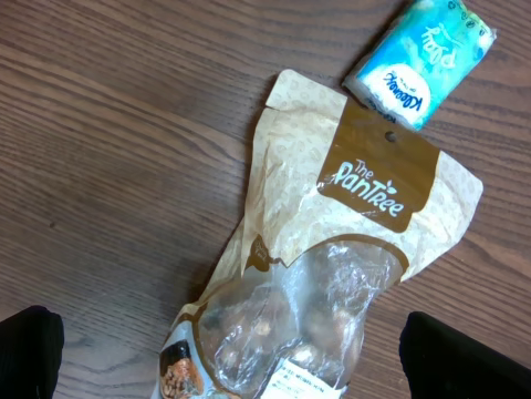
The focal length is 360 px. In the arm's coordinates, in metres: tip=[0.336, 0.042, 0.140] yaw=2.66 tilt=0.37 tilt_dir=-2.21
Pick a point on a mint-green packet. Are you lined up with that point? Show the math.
Mint-green packet: pixel (434, 45)
Spot straight below the gripper: (212, 231)
Offset right in the image ≈ 0.126 m
Offset up in the image ≈ 0.115 m
Image right, in the arm's axes = (cos(yaw), sin(yaw)) = (cos(2.66), sin(2.66)) = (-0.886, 0.463)
Image up, in the arm's axes = (-sin(yaw), cos(yaw)) = (-0.463, -0.886)
Move = offset right × image right + offset up × image up = 0.126 × (-0.886, 0.463) + 0.115 × (-0.463, -0.886) = (-0.165, -0.044) m
Goal = tip + move = (0.336, 0.042) + (-0.165, -0.044) = (0.171, -0.002) m
Distance to move = √((-0.165)² + (-0.044)²) = 0.171 m
Lined up (within 0.02 m)? 0.171 ≥ 0.02, so no
